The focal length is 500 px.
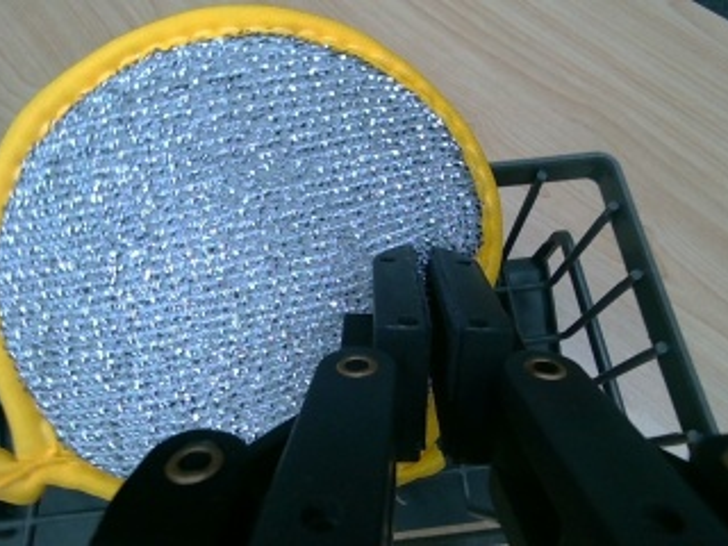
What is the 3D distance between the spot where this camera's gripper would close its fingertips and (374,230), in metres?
0.020

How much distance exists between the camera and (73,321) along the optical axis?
109 millimetres

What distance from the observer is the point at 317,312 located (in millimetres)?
116

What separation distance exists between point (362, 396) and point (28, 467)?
0.089m

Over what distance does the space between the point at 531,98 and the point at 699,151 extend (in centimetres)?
9.2

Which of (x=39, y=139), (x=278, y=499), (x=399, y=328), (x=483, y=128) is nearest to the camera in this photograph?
(x=278, y=499)

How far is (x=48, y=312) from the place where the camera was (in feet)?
0.356

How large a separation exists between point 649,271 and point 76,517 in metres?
0.185

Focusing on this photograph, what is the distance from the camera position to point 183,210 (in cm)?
10.8

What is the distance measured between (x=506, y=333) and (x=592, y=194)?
199mm

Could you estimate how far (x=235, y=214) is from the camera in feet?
0.362

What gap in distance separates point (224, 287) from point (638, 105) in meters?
0.258

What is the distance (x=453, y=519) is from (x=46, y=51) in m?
0.340

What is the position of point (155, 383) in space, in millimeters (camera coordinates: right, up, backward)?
(-47, -25, -112)

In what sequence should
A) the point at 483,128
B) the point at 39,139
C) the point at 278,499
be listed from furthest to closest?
the point at 483,128
the point at 39,139
the point at 278,499

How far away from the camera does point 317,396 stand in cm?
6.7

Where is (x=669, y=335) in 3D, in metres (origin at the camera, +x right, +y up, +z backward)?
(0.071, -0.014, -0.111)

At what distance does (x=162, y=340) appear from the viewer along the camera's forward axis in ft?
0.368

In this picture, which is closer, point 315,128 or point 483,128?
point 315,128

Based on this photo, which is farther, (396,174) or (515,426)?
(396,174)

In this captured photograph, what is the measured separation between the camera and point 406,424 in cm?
8.0

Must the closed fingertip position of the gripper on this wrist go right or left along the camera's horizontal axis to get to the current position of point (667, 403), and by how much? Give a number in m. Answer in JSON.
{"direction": "right", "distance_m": 0.115}

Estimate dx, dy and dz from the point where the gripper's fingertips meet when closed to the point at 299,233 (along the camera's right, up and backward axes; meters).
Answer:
(-0.027, 0.015, -0.001)

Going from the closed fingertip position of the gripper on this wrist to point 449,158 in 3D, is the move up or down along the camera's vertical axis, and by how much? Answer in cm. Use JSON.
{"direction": "up", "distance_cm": 3.3}

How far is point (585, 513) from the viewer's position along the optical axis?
0.160ft

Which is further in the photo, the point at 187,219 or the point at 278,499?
the point at 187,219

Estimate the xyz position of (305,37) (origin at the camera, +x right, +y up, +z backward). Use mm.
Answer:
(-12, 49, -104)
